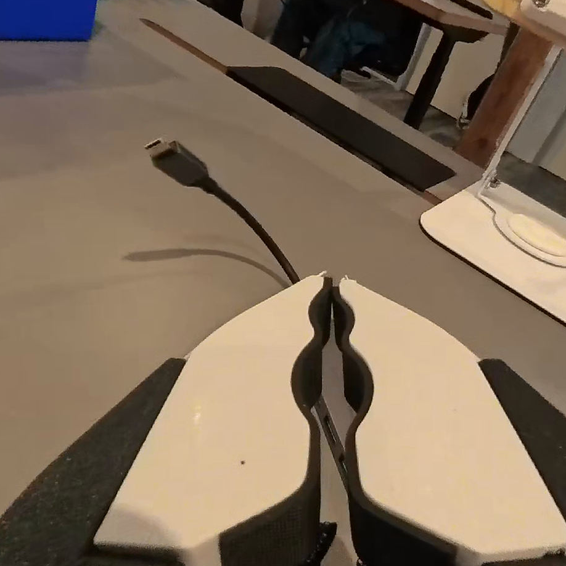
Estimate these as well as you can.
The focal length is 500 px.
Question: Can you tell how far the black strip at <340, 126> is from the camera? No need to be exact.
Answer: 527 millimeters

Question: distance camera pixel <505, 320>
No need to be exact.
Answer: 321 millimeters

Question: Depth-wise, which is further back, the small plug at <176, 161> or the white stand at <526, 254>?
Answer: the white stand

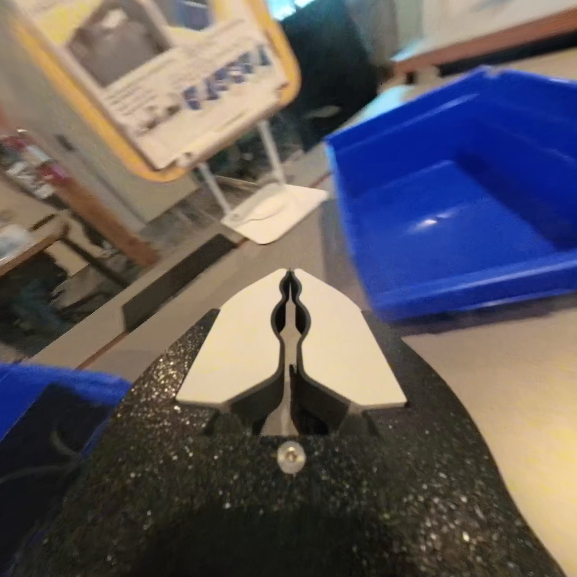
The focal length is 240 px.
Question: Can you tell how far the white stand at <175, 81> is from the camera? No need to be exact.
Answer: 354 millimeters

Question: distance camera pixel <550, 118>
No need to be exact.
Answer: 233 millimeters

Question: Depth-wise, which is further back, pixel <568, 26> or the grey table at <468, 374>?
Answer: pixel <568, 26>

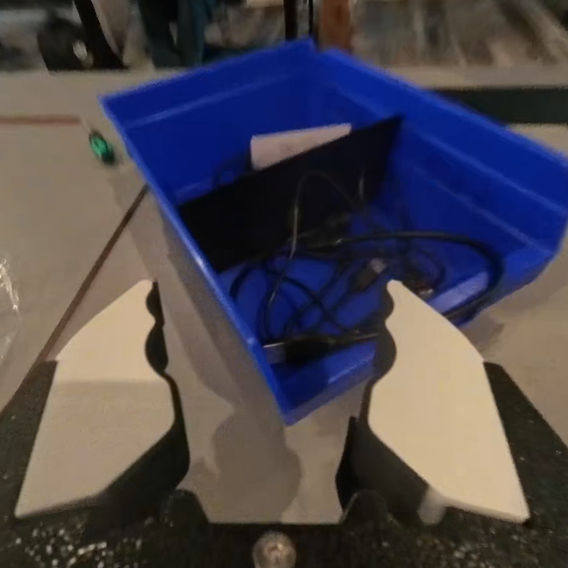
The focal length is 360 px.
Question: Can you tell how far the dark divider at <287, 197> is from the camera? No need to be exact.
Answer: 280 millimeters

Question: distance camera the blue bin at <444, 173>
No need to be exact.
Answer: 283 millimeters

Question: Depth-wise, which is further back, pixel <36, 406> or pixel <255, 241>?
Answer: pixel <255, 241>

